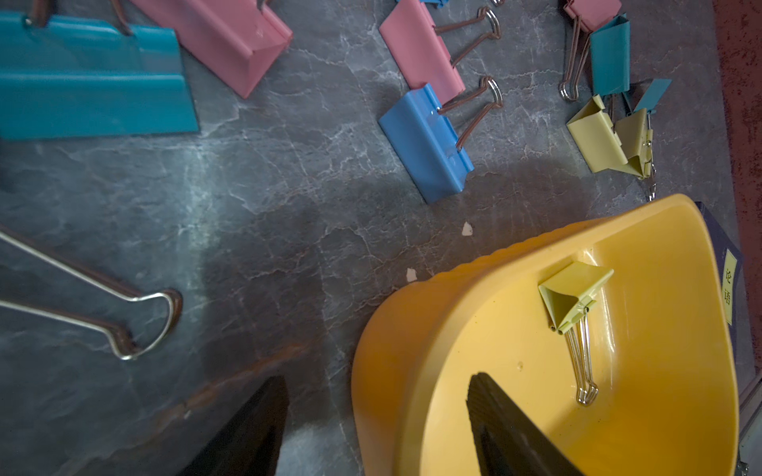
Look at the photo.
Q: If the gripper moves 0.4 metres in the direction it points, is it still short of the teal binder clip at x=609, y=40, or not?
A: no
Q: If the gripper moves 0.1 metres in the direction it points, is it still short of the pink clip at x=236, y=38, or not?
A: no
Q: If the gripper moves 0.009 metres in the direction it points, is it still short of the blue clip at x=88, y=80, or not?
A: yes
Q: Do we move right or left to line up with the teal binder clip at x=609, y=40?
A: right
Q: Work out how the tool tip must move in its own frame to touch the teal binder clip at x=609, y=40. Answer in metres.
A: right: 0.196 metres, up: 0.124 metres and forward: 0.208 metres
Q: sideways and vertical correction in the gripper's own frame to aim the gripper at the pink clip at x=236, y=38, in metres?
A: left: 0.048 metres and up: 0.103 metres
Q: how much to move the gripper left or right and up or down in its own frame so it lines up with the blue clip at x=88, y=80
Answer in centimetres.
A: left: 8.0 centimetres and up: 9.1 centimetres
